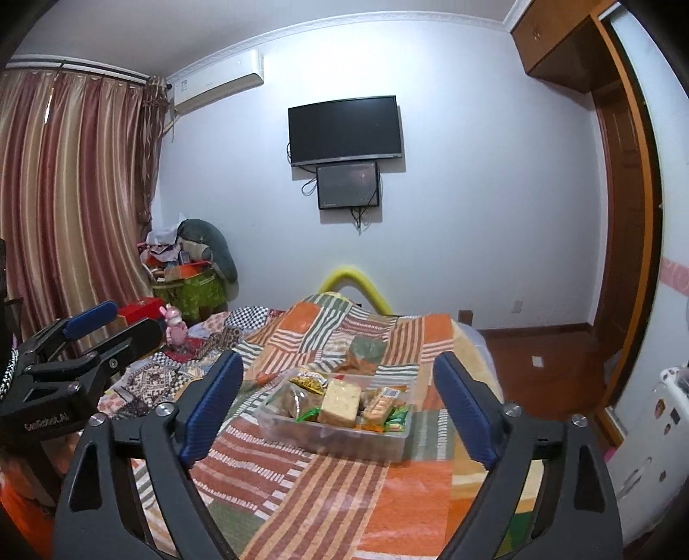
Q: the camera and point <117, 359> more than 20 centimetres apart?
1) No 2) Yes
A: 1
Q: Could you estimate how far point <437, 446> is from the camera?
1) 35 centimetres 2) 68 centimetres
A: 1
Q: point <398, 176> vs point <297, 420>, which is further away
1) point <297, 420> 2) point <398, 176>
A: 2
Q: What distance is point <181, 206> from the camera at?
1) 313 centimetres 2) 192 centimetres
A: 2
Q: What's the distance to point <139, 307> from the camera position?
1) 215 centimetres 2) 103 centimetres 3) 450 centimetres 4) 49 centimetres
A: 2
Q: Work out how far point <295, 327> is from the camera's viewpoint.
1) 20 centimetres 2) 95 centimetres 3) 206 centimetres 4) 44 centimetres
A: 2
